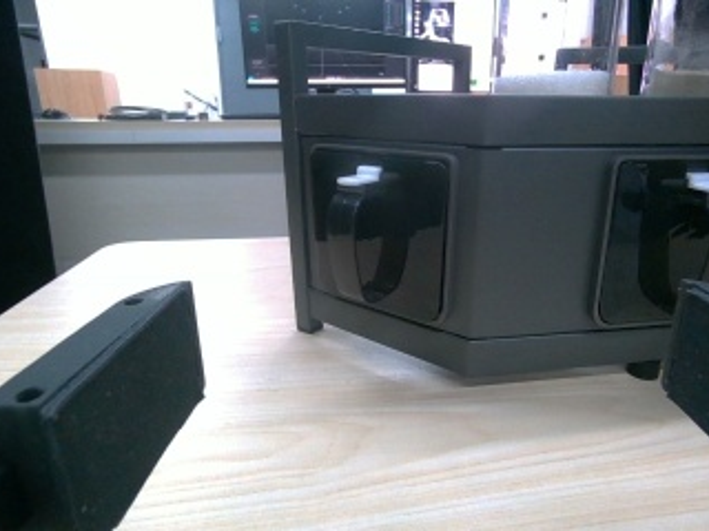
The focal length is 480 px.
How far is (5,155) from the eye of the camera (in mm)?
1170

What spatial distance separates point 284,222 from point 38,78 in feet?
10.405

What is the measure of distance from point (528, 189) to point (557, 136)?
0.026 meters

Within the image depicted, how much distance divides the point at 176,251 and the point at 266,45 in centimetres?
148.2

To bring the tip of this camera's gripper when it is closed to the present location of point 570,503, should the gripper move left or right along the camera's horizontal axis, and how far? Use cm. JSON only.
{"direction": "right", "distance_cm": 6.5}

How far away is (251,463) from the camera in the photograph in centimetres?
20.3

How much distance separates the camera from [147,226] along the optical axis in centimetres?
158.6

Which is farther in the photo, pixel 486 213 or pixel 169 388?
pixel 486 213

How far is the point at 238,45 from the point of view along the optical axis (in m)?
1.865

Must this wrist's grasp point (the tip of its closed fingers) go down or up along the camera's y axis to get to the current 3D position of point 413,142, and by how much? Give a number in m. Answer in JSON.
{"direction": "up", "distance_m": 0.066}

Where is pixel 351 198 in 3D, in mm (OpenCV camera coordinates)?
(-1, -32, 232)

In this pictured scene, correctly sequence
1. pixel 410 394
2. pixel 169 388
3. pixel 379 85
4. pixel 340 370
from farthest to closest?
pixel 379 85, pixel 340 370, pixel 410 394, pixel 169 388

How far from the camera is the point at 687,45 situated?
221 mm

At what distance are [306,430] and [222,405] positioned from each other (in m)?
0.048

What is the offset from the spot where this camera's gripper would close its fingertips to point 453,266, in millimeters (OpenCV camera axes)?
(32, -6, 122)

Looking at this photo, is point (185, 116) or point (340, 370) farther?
point (185, 116)

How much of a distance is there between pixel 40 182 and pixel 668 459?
1.406 m

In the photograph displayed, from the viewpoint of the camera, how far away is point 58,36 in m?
3.837

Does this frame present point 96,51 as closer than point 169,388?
No

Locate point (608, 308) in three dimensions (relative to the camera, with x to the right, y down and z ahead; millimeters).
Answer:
(131, 22, 240)

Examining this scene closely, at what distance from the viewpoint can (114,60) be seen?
3.869 meters

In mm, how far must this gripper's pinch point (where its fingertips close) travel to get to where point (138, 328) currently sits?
62

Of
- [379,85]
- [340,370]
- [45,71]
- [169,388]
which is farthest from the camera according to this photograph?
[45,71]

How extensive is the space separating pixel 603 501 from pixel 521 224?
12.0cm

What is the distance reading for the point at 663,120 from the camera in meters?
0.211

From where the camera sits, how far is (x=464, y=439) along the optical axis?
0.704 feet

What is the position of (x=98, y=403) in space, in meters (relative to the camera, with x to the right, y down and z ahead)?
(-0.034, 0.019, 0.066)
